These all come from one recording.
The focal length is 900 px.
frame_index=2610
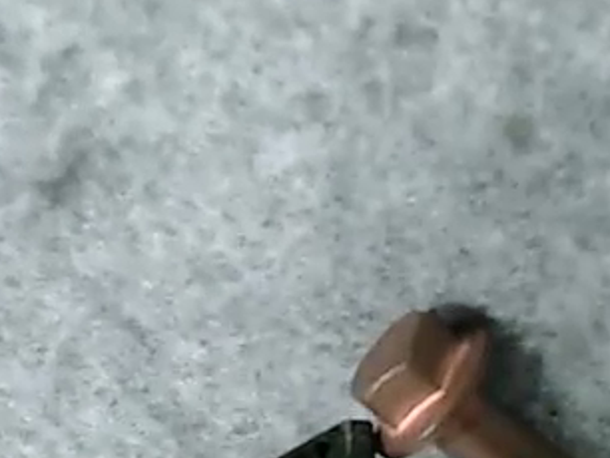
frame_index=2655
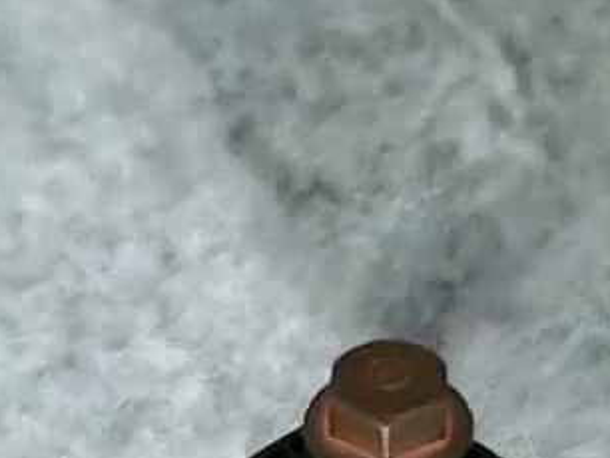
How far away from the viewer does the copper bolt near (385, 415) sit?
Around 106 millimeters.
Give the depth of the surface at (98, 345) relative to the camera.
Around 132 millimeters.
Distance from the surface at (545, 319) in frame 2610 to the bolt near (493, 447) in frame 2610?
Around 19 millimeters.
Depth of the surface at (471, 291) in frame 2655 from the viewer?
Around 128 millimeters.
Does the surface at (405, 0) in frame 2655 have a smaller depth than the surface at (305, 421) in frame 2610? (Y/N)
Y.
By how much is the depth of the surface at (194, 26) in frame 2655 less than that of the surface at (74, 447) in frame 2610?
51 millimeters.
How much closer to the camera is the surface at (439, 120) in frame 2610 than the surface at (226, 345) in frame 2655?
28 millimeters.
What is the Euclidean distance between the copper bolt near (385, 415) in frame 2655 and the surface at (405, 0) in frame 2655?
Around 49 millimeters.
